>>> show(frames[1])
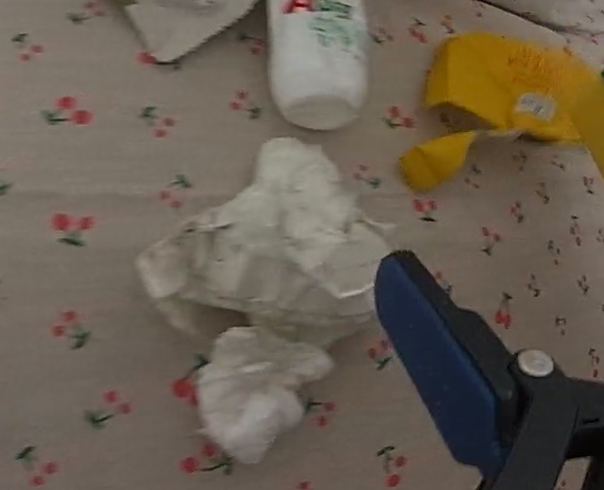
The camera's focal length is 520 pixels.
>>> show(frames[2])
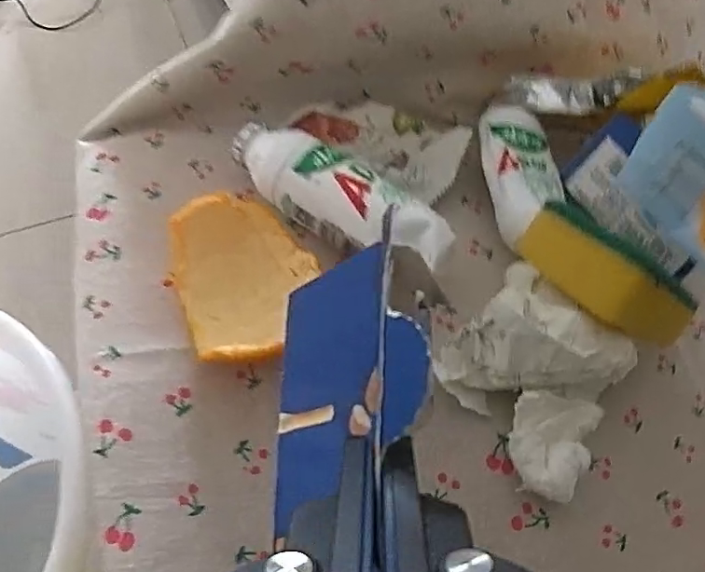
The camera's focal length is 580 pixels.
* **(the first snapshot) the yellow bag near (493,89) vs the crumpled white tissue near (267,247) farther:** The yellow bag.
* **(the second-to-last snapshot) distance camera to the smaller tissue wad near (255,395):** 16.1 cm.
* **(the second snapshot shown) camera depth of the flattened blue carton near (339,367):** 14.0 cm.
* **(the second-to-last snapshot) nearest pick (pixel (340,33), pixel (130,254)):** Pixel (130,254).
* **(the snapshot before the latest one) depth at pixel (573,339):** 26.2 cm.
